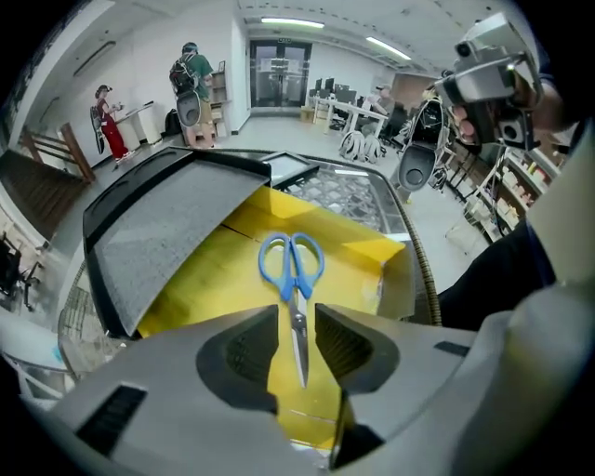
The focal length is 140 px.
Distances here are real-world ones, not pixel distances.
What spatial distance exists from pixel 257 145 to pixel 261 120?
1.881 metres

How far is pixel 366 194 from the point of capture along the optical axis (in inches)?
10.54

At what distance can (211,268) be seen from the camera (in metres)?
0.131

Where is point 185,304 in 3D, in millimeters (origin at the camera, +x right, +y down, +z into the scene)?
(-104, 64, 105)

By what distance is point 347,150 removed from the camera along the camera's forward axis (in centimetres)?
176.5

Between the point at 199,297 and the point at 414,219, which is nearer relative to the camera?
the point at 199,297

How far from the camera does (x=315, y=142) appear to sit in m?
2.129

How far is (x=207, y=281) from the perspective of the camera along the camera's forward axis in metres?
0.123

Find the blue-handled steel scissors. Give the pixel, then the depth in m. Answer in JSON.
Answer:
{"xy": [293, 270], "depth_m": 0.146}

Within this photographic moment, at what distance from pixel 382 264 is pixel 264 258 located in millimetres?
146

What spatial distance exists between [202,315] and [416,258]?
0.951ft

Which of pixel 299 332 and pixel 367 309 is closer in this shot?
pixel 299 332

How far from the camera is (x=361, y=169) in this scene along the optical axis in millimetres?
329

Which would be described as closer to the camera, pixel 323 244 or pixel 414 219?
pixel 323 244

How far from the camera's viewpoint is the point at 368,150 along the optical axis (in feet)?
5.950

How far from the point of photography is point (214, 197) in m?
0.127

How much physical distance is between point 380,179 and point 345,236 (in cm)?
26.2

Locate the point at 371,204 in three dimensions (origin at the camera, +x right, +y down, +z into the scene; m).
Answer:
(0.148, -0.064, 0.251)
